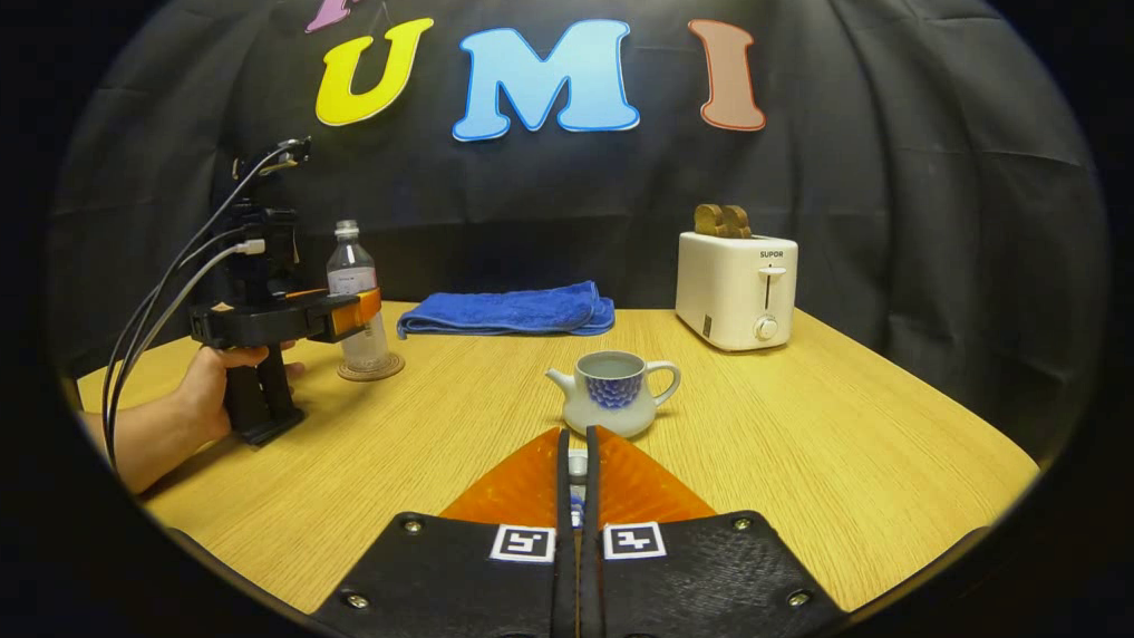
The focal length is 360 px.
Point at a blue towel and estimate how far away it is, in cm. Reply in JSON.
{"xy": [554, 310], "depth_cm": 57.1}
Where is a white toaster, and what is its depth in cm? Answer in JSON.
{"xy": [733, 271], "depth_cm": 41.9}
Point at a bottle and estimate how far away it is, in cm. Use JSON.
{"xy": [351, 263], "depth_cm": 36.9}
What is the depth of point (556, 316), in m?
0.56
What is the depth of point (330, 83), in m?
0.57
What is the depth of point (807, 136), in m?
0.59
